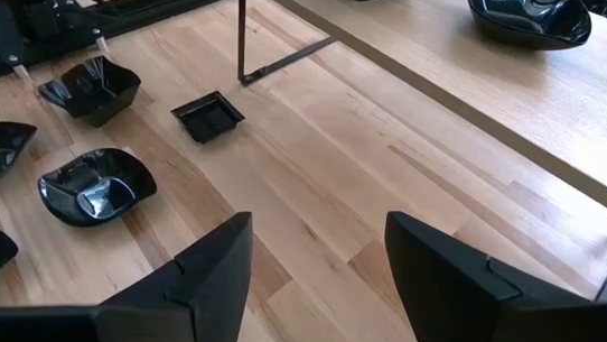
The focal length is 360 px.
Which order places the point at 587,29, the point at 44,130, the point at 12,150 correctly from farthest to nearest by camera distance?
1. the point at 44,130
2. the point at 12,150
3. the point at 587,29

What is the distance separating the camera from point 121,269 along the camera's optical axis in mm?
303

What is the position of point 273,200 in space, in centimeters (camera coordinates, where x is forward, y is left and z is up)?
(35.6, 3.0, -2.8)

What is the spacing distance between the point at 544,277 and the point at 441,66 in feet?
0.680

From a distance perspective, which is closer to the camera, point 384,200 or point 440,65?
point 440,65

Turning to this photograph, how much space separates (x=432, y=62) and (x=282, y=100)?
223 millimetres

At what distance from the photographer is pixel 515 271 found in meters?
0.070

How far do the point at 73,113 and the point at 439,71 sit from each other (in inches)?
14.98

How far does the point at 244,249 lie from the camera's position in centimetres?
9.1

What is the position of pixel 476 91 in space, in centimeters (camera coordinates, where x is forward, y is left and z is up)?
(24.3, -11.5, 5.3)

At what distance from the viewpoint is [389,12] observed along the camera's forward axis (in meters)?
0.304

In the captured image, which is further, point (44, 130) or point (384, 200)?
point (44, 130)

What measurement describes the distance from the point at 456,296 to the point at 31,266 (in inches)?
13.86

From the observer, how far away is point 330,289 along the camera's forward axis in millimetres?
303

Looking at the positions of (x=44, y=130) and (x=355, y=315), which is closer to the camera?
(x=355, y=315)

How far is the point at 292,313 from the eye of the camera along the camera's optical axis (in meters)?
0.288

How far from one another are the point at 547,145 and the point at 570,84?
72 mm

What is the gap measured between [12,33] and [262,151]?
0.379m

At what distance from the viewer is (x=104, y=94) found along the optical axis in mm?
417

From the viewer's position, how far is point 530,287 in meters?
0.064

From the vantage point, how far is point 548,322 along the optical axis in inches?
1.97

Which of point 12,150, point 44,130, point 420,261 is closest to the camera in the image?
point 420,261

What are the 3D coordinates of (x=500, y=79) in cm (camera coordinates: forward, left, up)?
(25.3, -13.6, 6.4)
